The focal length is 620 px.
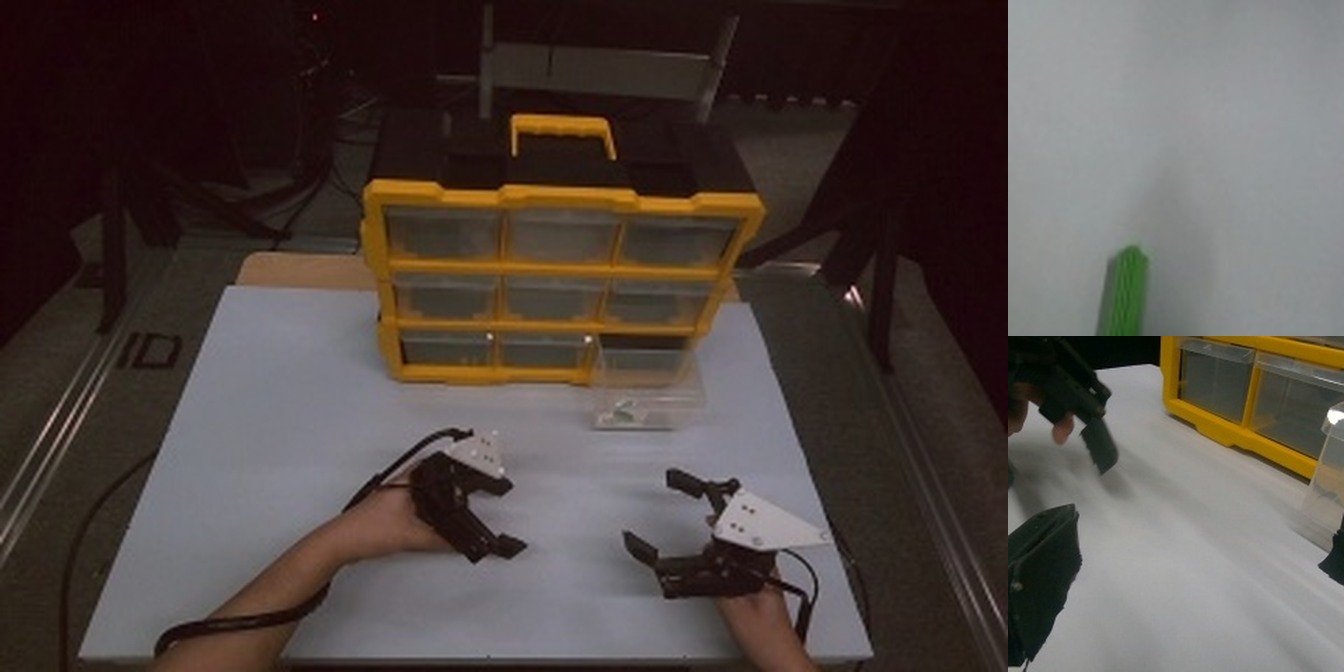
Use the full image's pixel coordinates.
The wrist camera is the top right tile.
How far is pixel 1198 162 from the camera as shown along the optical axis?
6.31 inches

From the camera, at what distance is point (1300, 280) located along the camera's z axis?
6.13 inches

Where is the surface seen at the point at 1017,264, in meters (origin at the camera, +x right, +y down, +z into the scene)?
(-0.035, 0.021, 0.132)

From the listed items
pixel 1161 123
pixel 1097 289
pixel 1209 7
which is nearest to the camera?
pixel 1097 289

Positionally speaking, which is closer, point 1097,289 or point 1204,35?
point 1097,289

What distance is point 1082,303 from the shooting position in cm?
13.3

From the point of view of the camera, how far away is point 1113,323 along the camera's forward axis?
13.2 centimetres

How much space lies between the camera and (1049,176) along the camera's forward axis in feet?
0.470

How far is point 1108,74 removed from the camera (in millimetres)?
162

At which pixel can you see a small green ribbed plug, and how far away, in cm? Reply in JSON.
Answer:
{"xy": [1125, 306], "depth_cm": 13.4}

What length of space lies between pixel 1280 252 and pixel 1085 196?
0.165ft

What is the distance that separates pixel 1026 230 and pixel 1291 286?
0.215 ft

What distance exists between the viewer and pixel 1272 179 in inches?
6.54

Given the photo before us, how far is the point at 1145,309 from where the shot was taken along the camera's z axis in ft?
0.453

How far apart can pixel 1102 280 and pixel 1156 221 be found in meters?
0.021

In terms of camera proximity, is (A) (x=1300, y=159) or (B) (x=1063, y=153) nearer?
(B) (x=1063, y=153)

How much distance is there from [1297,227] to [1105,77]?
0.205ft

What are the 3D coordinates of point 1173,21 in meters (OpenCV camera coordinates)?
(-0.001, -0.042, 0.178)
